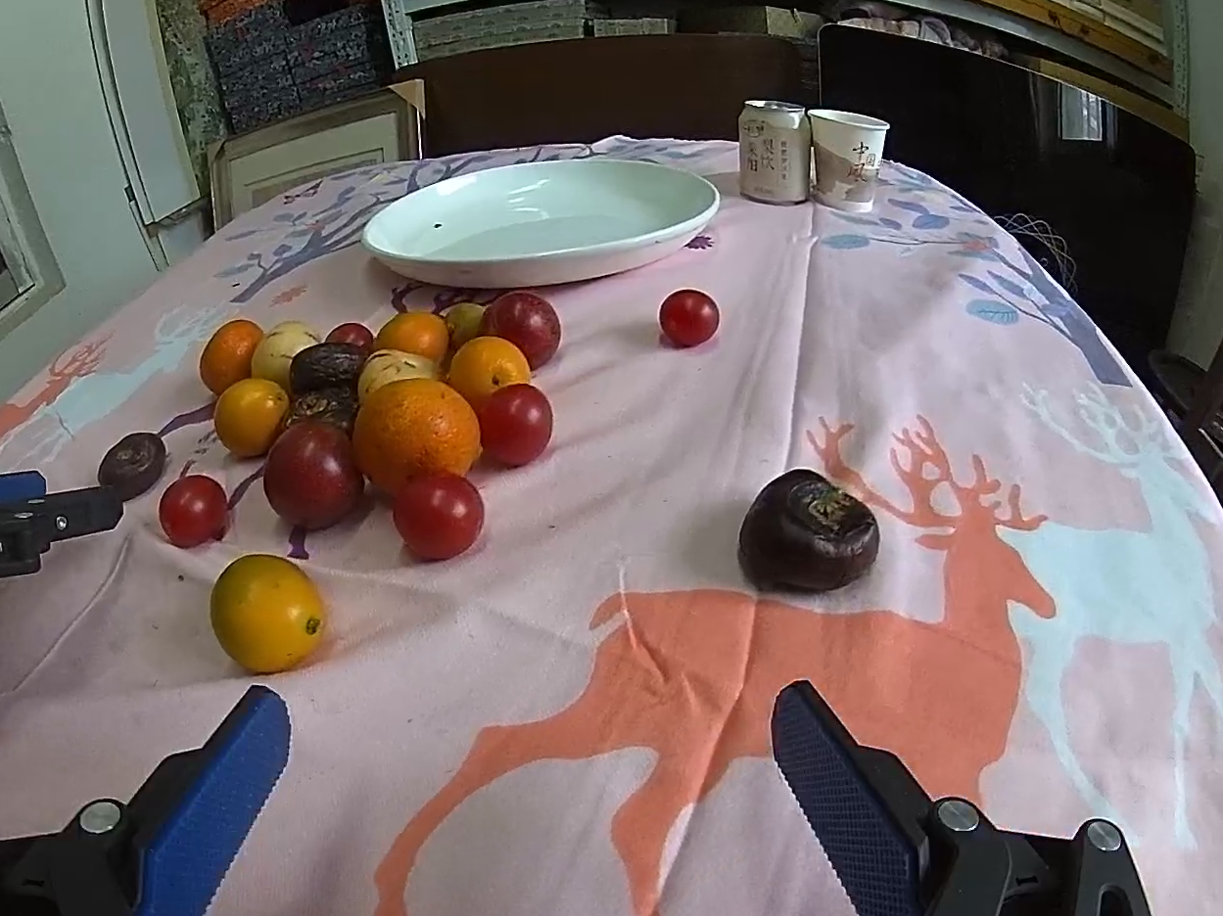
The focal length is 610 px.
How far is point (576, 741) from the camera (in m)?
0.153
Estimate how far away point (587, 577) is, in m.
0.190
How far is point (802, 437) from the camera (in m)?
0.223
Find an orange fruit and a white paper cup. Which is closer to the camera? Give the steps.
Orange fruit: at (412, 425), depth ≈ 20.3 cm
White paper cup: at (848, 142), depth ≈ 36.9 cm
Compare the depths: 20.3 < 36.9
Closer: orange fruit
